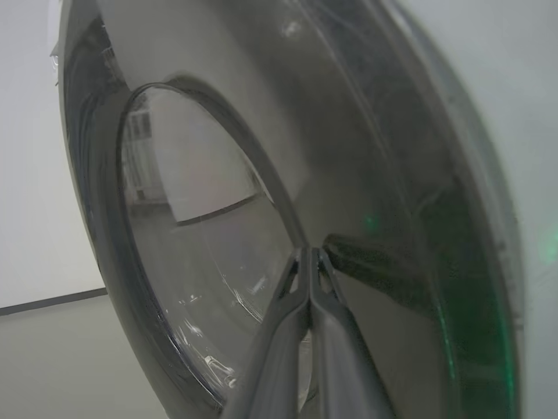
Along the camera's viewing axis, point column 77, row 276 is 127 cm out.
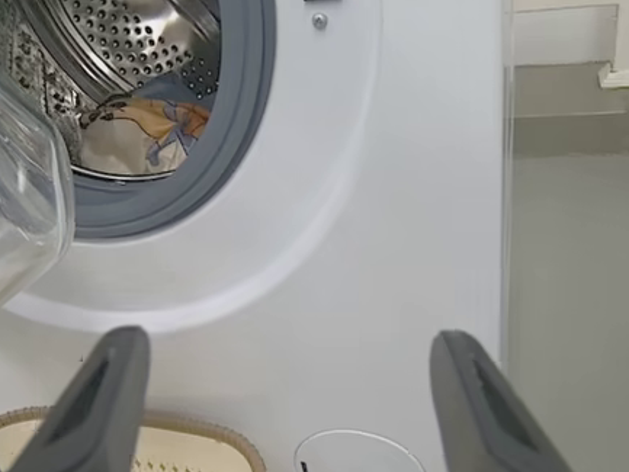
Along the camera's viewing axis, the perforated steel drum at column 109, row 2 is 73 cm out.
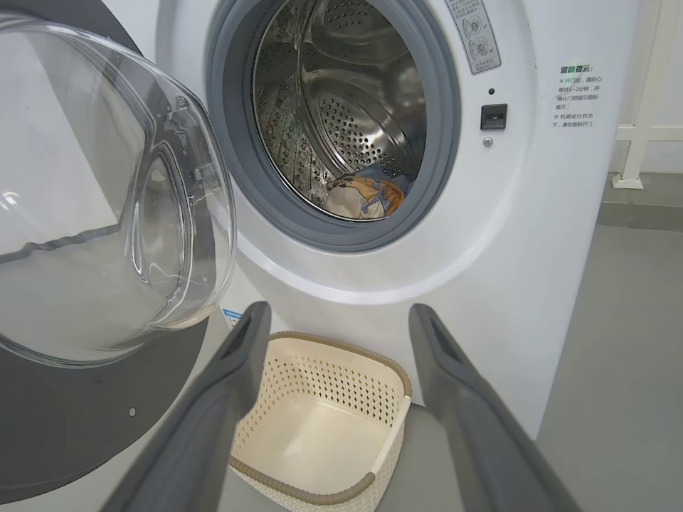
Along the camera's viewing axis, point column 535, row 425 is 44 cm out.
